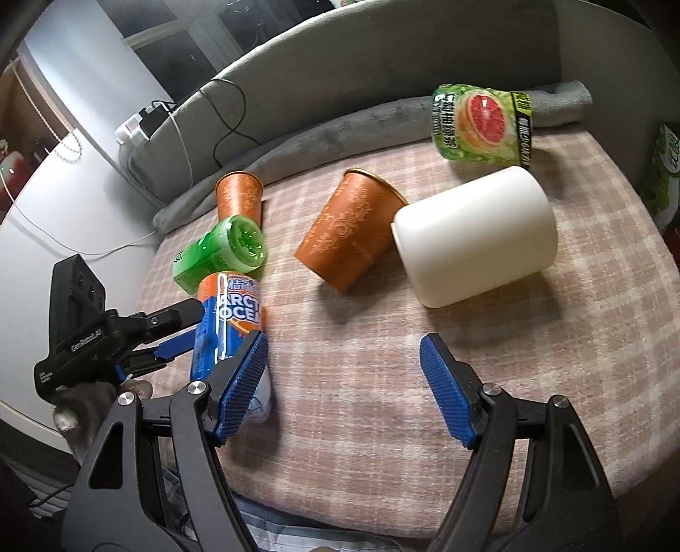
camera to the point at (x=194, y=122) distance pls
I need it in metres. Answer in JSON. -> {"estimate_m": 0.342}
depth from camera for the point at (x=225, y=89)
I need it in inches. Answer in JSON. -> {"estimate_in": 11.6}
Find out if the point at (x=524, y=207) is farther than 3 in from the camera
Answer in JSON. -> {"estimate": true}
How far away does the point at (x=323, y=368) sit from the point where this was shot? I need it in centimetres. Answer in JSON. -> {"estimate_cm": 19.1}
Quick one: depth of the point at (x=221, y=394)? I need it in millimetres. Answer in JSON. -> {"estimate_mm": 73}
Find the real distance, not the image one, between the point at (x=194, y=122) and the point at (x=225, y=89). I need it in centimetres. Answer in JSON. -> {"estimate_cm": 9.3}
